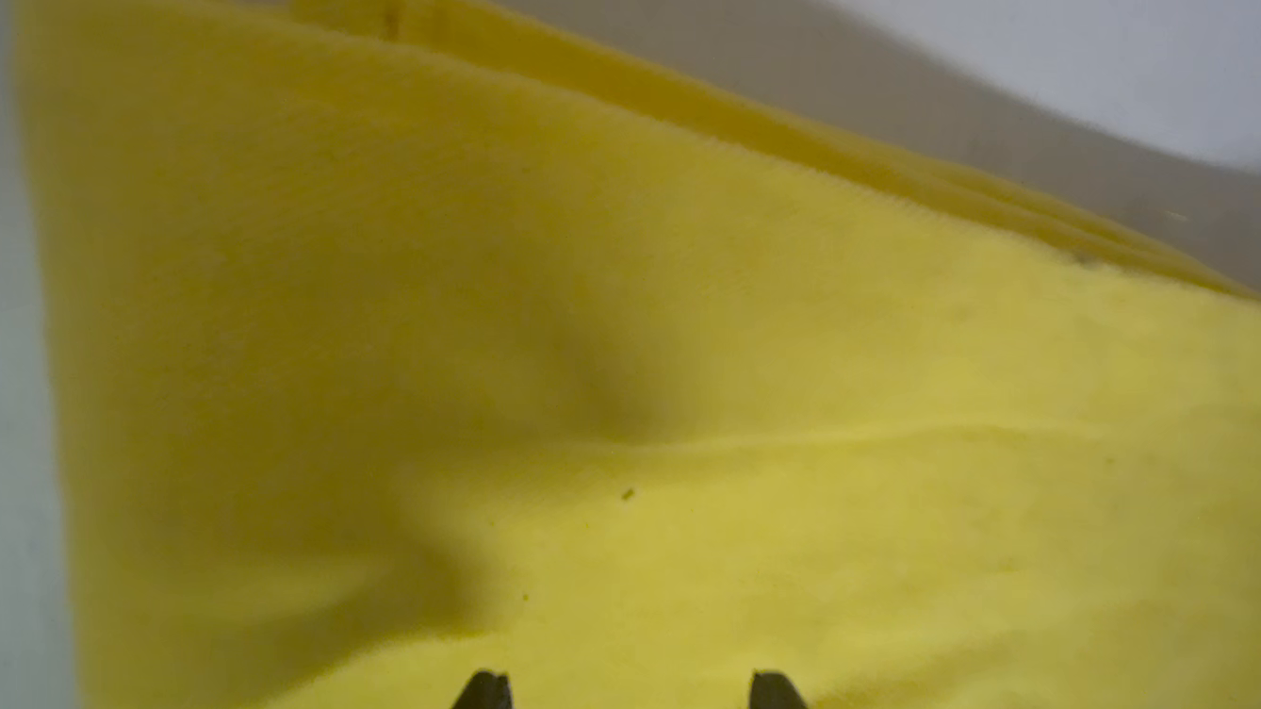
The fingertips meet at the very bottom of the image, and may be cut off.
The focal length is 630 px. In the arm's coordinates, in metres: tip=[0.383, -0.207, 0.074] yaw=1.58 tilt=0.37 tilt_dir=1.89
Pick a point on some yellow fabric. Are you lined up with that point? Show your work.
Yellow fabric: pixel (1034, 427)
Spot straight below the gripper: (549, 502)
Gap right in the image: about 0.108 m
Gap up in the image: about 0.013 m
Image right, in the arm's axes = (cos(yaw), sin(yaw)) = (cos(1.58), sin(1.58)) = (-0.009, 1.000)
Image up, in the arm's axes = (-sin(yaw), cos(yaw)) = (-1.000, -0.009)
Move = gap right * image right + gap up * image up = 0.108 * (-0.009, 1.000) + 0.013 * (-1.000, -0.009) = (-0.014, 0.108) m
Target = tip + move = (0.383, -0.207) + (-0.014, 0.108) = (0.369, -0.099) m
Length of the move = sqrt((-0.014)^2 + 0.108^2) = 0.109 m
Lined up (within 0.02 m)? 0.109 >= 0.02, so no
